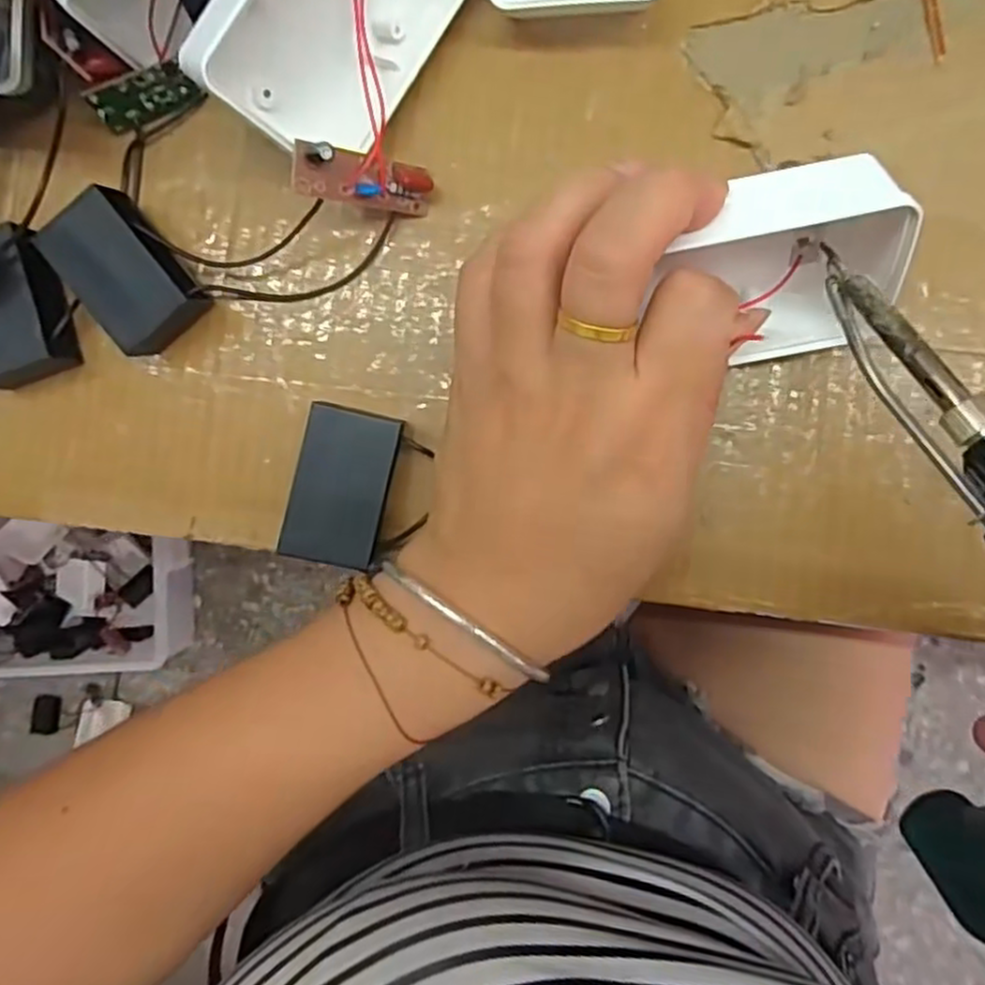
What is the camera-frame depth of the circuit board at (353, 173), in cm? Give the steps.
Edges: (292, 163), (431, 199)
True span across the line of sight ≈ 4.4 cm
Span in the image = √((431 - 292)² + (199 - 163)²) = 144 px
Focal length ≈ 720 px
Depth = focal length · true span / span in the image = 720 · 4.4 / 144 = 22.0 cm
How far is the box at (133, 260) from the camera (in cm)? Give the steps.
Edges: (67, 204), (177, 339)
True span across the line of sight ≈ 5.7 cm
Span in the image = √((177 - 67)² + (339 - 204)²) = 174 px
Depth = focal length · true span / span in the image = 720 · 5.7 / 174 = 23.6 cm
